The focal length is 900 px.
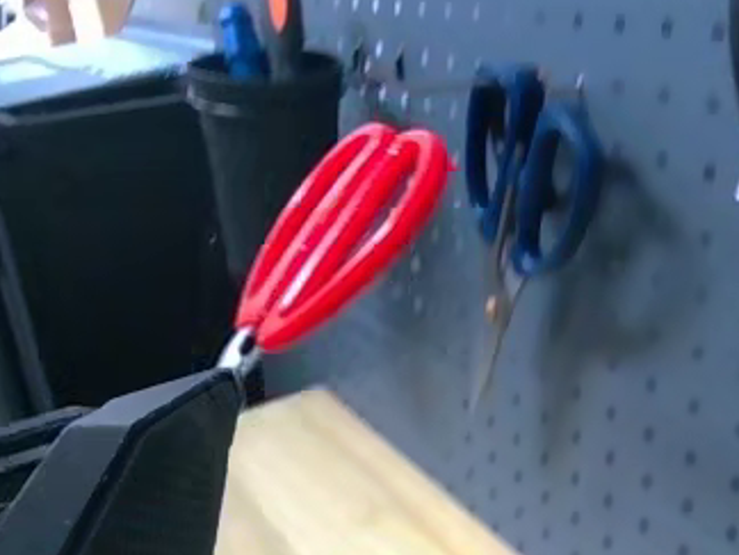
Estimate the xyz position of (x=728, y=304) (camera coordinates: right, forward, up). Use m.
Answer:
(0.130, 0.313, -0.010)

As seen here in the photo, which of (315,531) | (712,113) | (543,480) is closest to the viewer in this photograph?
(712,113)

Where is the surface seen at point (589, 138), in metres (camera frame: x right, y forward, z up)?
(0.086, 0.346, 0.054)

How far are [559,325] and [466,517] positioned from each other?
19.2cm

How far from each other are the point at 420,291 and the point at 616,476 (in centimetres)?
17.2

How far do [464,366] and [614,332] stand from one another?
0.462ft

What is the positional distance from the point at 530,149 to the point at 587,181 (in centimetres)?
2.8

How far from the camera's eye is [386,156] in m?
0.319

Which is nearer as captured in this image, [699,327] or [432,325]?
[699,327]

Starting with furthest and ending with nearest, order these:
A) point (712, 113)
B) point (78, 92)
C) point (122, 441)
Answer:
point (78, 92) → point (712, 113) → point (122, 441)

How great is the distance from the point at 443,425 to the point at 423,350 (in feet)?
0.160

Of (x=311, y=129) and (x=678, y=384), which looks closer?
(x=678, y=384)

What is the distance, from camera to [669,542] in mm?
377

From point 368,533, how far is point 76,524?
49.8 cm

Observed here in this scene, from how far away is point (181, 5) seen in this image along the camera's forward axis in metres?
1.085

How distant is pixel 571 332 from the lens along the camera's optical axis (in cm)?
40.2

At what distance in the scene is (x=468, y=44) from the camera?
0.420 metres

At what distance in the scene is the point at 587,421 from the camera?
16.10 inches

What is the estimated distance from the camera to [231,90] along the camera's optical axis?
517 millimetres

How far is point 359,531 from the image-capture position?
0.549 m

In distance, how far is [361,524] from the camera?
0.556m

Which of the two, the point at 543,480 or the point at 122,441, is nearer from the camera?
the point at 122,441

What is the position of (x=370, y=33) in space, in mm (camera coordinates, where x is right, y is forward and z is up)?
(2, 500, 133)
